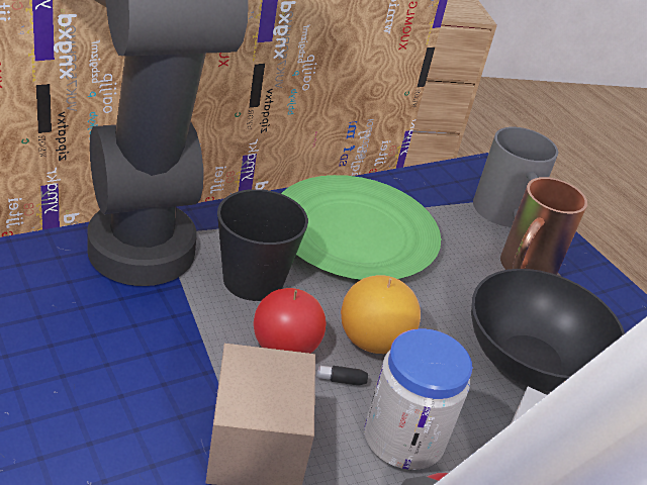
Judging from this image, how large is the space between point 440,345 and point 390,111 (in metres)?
0.667

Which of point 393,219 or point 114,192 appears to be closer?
point 114,192

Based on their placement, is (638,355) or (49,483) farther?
(49,483)

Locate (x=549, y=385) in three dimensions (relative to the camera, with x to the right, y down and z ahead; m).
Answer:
(0.211, 0.134, 0.800)

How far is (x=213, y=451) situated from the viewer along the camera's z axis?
0.673 metres

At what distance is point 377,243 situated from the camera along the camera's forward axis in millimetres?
987

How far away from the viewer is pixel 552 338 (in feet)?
2.964

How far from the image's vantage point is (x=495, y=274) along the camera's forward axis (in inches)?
35.06

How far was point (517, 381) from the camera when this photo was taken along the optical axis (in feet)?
2.721

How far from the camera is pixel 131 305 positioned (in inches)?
33.36

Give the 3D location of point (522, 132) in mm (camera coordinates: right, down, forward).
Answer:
(248, -137, 1068)

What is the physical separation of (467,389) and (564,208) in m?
0.356

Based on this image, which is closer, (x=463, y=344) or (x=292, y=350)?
(x=292, y=350)

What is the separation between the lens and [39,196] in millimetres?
1105

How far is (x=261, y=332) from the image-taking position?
0.795 m

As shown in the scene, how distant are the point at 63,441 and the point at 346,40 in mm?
702

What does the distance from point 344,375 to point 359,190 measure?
31.6cm
